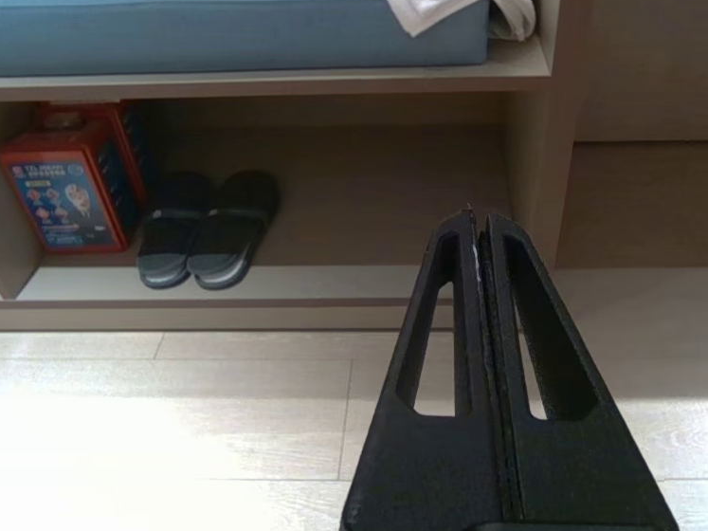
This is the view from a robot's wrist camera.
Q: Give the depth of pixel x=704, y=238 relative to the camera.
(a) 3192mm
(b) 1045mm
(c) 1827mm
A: (b) 1045mm
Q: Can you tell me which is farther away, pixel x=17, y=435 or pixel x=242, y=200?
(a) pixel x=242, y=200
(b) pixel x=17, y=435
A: (a) pixel x=242, y=200
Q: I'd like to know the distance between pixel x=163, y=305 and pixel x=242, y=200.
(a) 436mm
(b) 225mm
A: (b) 225mm
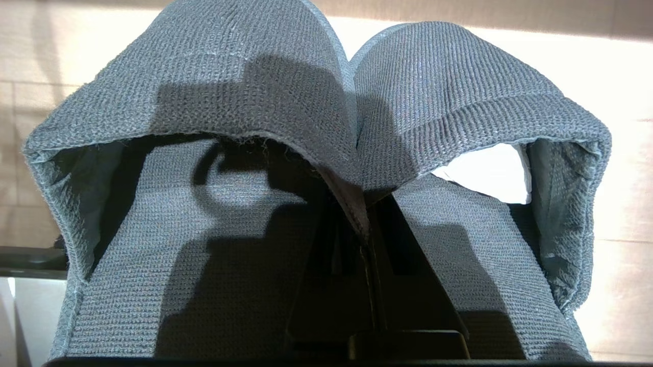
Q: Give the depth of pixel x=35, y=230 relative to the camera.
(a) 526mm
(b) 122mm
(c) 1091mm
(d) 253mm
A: (a) 526mm
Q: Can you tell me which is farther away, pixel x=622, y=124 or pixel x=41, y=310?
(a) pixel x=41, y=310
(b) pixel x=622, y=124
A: (b) pixel x=622, y=124
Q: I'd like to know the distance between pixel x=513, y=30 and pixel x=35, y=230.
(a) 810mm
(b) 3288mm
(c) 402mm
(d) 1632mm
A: (a) 810mm
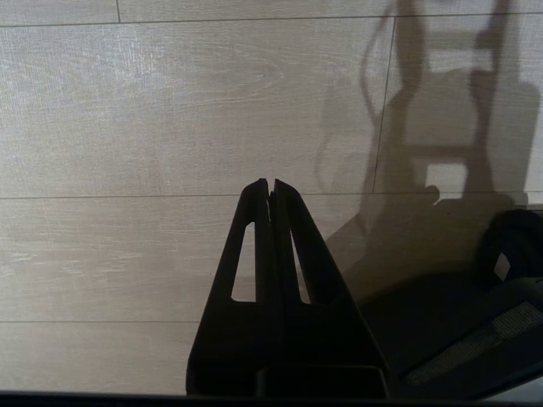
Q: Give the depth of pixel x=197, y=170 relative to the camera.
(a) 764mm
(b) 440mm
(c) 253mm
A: (b) 440mm
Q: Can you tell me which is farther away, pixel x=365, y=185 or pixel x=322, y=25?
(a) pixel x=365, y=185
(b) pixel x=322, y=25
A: (a) pixel x=365, y=185
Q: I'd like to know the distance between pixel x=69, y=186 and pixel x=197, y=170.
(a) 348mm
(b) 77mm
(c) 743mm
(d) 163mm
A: (d) 163mm
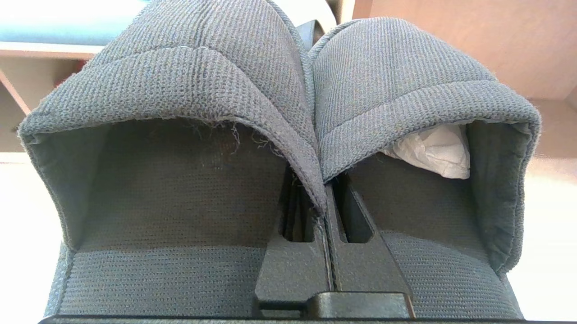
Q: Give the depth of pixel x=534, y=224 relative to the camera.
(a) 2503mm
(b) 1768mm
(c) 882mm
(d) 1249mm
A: (c) 882mm
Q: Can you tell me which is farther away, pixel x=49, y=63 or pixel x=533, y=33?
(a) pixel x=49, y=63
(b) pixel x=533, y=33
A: (b) pixel x=533, y=33
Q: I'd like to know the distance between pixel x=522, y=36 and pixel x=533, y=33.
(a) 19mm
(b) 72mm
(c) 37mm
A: (c) 37mm
